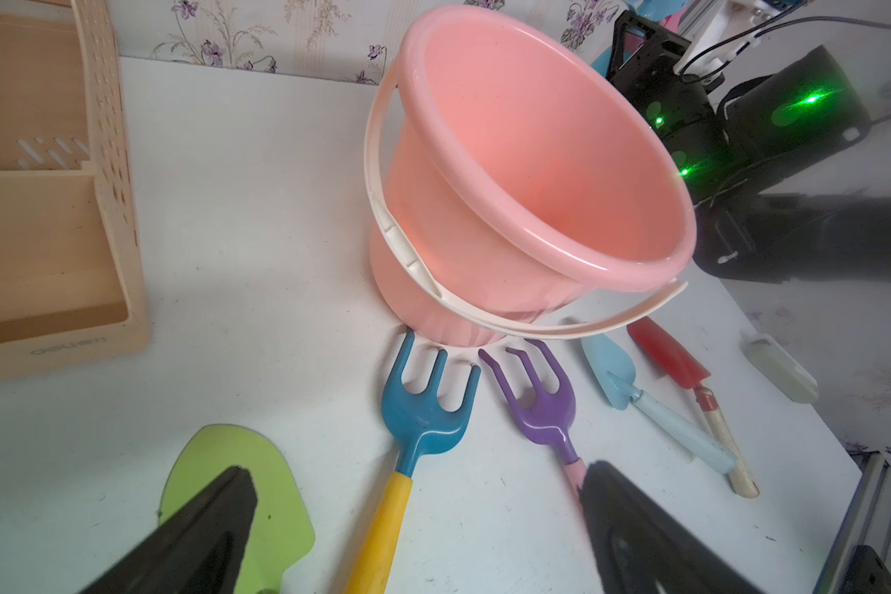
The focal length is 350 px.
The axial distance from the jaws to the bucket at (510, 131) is 27.8 centimeters.
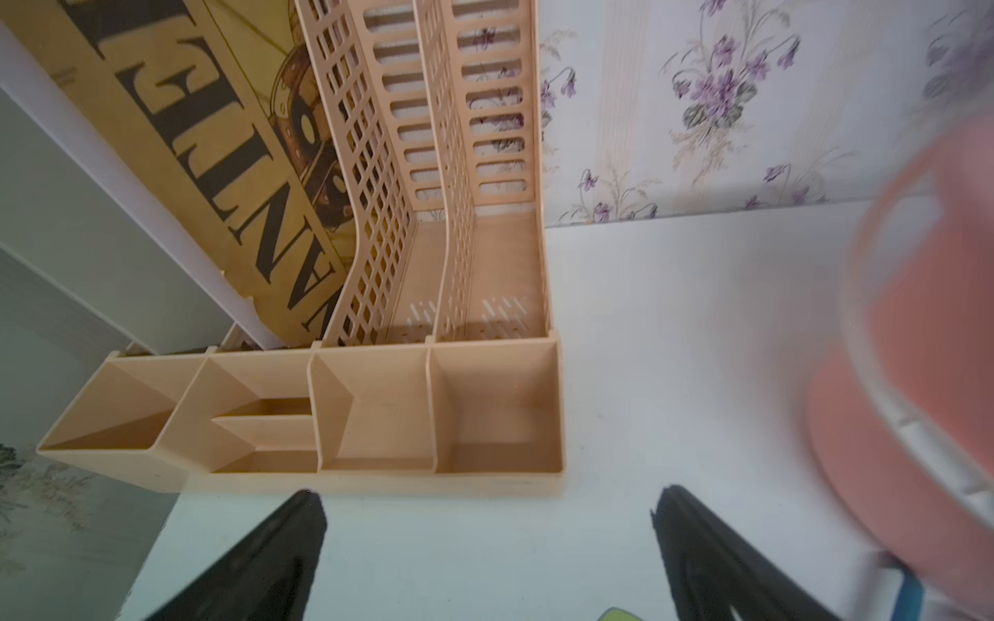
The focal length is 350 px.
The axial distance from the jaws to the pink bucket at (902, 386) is 6.6 centimeters.
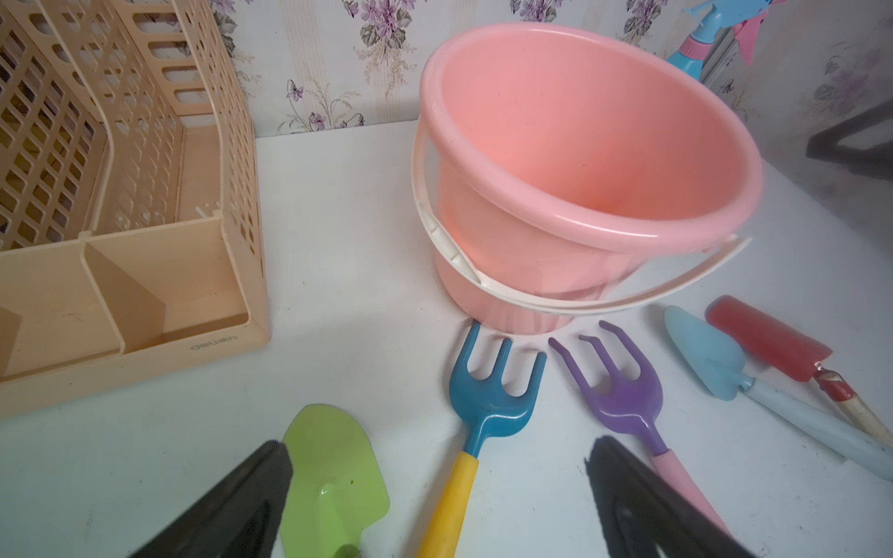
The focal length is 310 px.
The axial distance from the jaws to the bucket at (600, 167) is 25.1 centimeters.
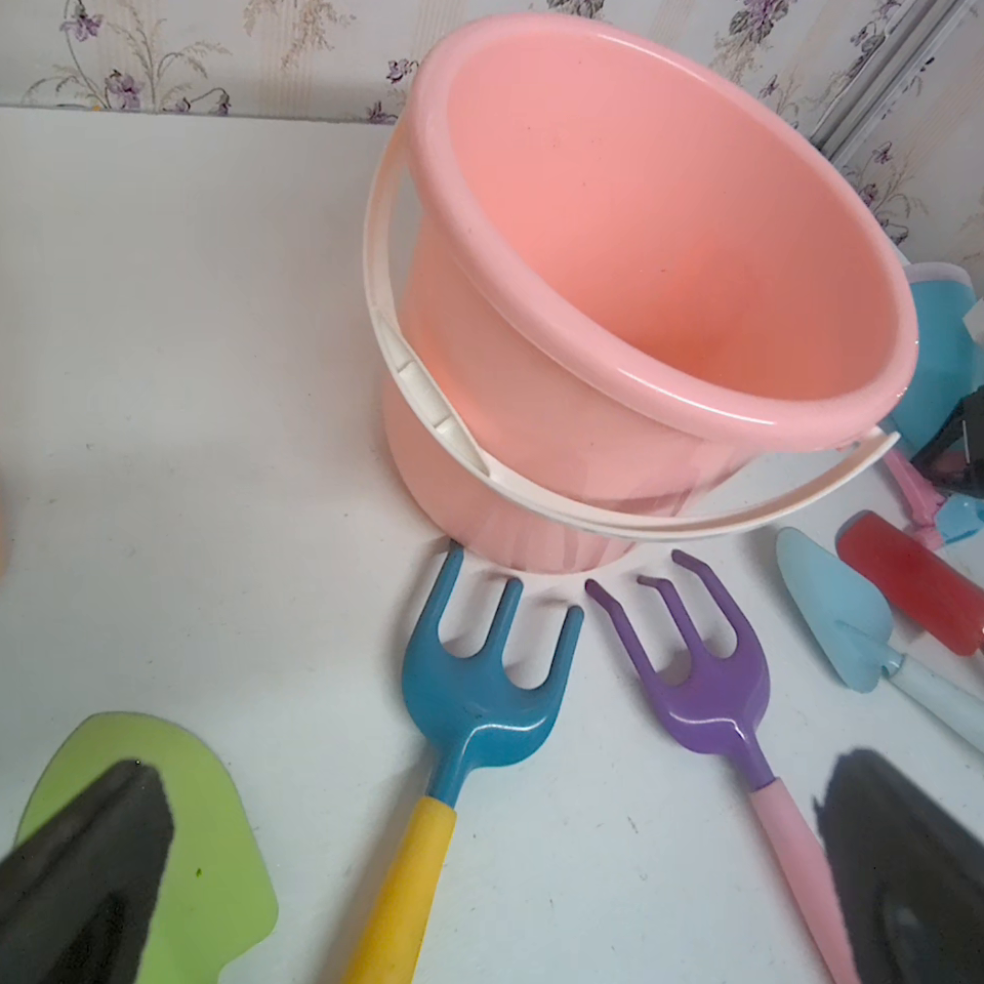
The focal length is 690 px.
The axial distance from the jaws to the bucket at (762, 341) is 25.4 centimeters.
